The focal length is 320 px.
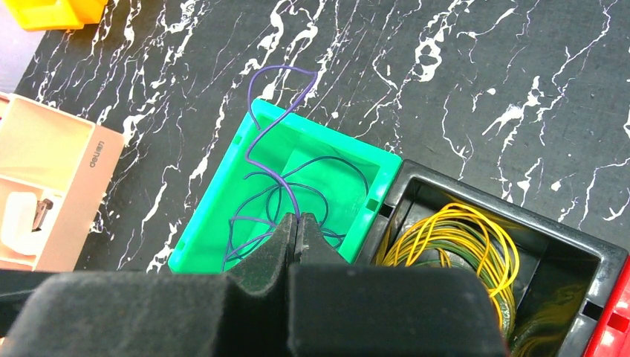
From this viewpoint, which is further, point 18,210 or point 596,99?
point 18,210

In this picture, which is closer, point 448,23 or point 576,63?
point 576,63

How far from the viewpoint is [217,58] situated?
0.371 metres

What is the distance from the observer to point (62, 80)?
45.3cm

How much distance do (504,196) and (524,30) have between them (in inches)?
5.72

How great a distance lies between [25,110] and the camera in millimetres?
338

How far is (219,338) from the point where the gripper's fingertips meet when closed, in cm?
11.1

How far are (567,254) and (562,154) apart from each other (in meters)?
0.099

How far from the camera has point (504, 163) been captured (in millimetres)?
254

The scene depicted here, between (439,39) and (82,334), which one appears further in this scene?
(439,39)

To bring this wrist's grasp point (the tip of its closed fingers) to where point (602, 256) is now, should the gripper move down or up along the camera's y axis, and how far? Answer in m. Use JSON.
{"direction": "down", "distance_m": 0.020}

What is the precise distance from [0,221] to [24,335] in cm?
44.0

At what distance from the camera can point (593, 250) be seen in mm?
161

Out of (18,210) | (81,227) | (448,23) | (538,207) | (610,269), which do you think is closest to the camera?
(610,269)

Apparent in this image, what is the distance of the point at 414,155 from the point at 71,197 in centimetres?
36.2

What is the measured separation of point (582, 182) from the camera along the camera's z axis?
0.235 metres

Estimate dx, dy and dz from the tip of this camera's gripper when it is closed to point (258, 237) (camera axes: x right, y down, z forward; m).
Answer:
(-0.045, 0.034, 0.147)

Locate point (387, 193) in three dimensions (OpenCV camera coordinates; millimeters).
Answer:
(44, 7, 199)

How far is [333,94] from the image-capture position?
0.314 m

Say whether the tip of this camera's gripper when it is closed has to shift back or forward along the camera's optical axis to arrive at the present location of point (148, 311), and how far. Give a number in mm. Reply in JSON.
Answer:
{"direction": "back", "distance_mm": 118}

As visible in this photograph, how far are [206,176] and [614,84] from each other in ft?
1.187

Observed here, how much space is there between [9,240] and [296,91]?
33.8 cm

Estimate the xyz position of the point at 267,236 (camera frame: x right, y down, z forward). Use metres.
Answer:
(-0.044, 0.050, 0.295)

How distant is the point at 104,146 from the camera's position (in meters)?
0.366

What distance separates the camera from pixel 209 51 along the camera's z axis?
0.377 m

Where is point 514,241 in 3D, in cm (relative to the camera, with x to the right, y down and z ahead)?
(13.5, 4.0, 21.7)

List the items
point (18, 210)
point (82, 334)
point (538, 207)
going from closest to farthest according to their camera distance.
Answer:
point (82, 334) < point (538, 207) < point (18, 210)
